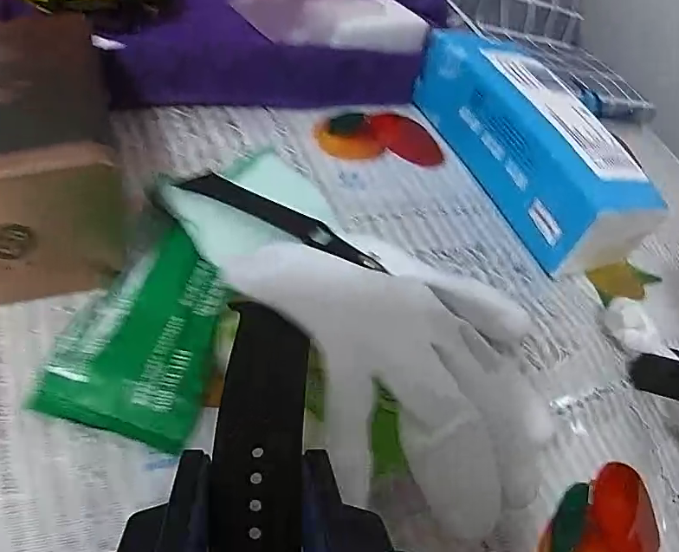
please estimate depth for the surface at 407,10
A rough figure will do.
It's roughly 37 cm from the lens.

What depth does the camera see the surface at 421,290 at? A rough figure will do.
Approximately 18 cm.

Find the depth of the surface at 95,319. A rough figure will do.
Roughly 18 cm.

